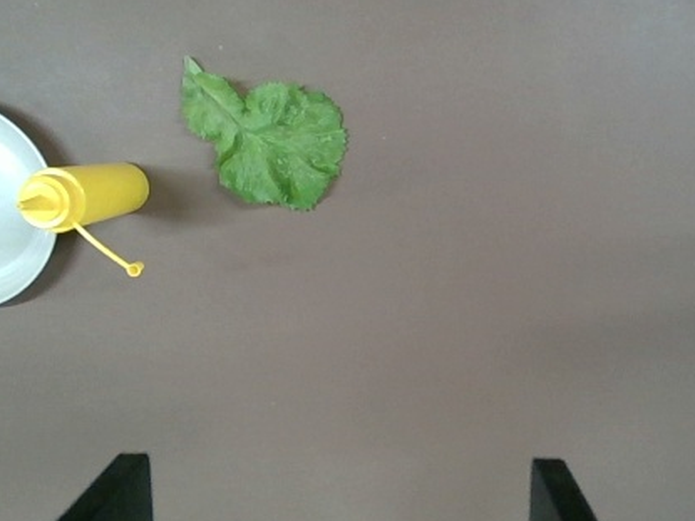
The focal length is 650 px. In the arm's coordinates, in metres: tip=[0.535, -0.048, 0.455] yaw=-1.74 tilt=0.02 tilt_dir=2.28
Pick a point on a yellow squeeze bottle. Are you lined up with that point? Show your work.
Yellow squeeze bottle: at (59, 200)
Spot straight below the gripper: (379, 237)
Gap right in the picture ≈ -0.224 m
Gap up in the picture ≈ 0.049 m
Picture right, in the arm's axes = (cos(yaw), sin(yaw)) = (cos(-1.74), sin(-1.74)) = (-0.168, -0.986)
Picture up, in the arm's axes = (-sin(yaw), cos(yaw)) = (0.986, -0.168)
Move = gap right × picture right + gap up × picture up = -0.224 × (-0.168, -0.986) + 0.049 × (0.986, -0.168) = (0.086, 0.213) m
Target = tip + move = (0.535, -0.048) + (0.086, 0.213) = (0.621, 0.165) m
Length of the move = √(0.086² + 0.213²) = 0.230 m
Lined up (within 0.02 m)? 0.230 ≥ 0.02, so no
